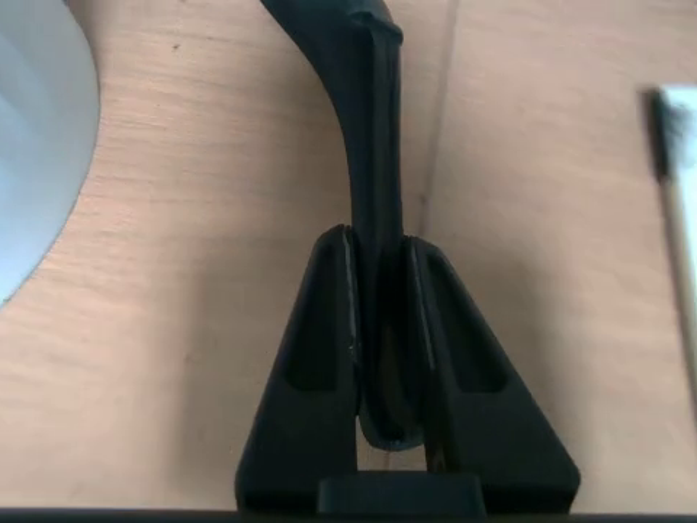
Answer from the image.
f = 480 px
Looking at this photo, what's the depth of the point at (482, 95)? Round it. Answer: 16 centimetres
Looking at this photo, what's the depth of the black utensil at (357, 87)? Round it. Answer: 12 centimetres
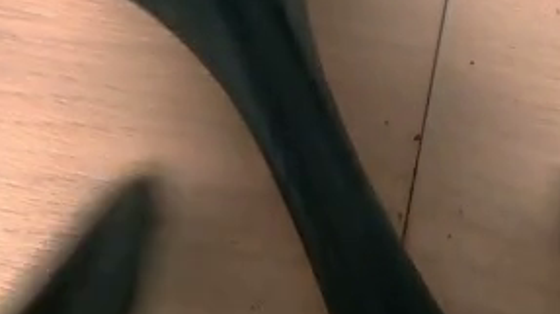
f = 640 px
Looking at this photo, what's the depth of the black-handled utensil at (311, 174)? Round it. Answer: 11 centimetres
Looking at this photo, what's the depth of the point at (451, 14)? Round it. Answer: 14 centimetres
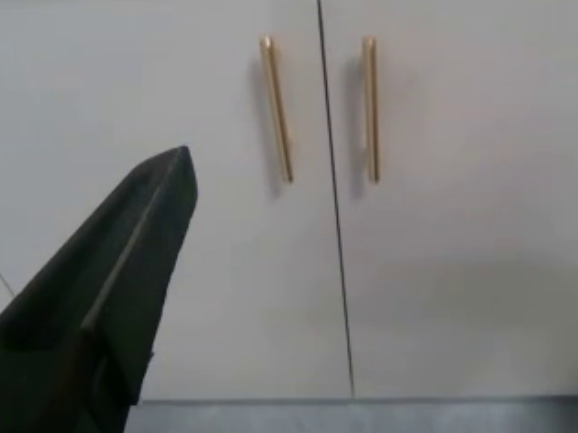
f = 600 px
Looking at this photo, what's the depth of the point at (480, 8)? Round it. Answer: 42 centimetres
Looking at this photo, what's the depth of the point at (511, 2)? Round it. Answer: 41 centimetres
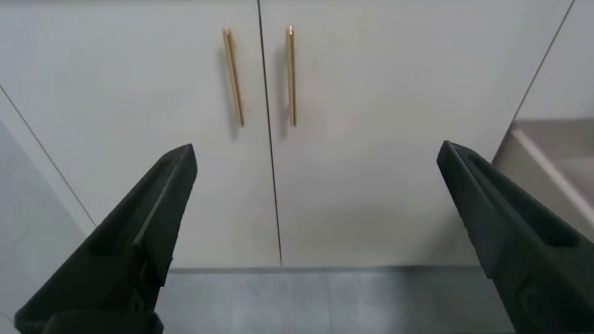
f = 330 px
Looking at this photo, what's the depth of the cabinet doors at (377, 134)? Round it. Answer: 52 centimetres
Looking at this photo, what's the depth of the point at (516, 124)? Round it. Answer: 52 centimetres
